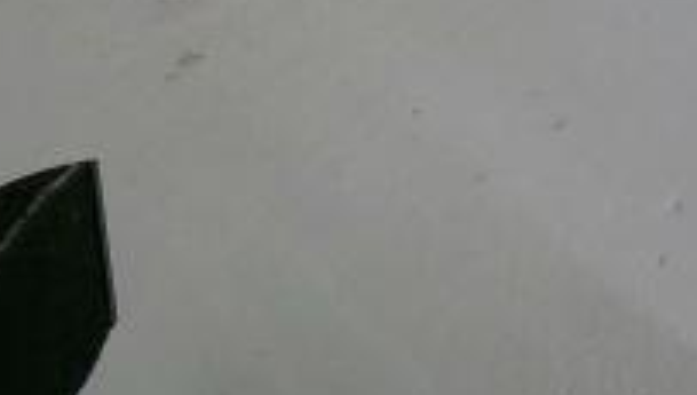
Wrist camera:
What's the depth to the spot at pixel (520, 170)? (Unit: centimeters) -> Its depth is about 22.0 centimeters.
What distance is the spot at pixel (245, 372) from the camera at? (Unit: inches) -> Roughly 7.5 inches from the viewpoint.
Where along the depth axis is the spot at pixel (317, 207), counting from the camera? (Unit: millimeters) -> That's 218 millimeters.
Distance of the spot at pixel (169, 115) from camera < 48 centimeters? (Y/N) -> Y.
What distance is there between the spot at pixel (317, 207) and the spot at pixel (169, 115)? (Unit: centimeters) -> They're about 6.4 centimeters apart.
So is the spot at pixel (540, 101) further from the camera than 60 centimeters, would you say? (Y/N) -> N.
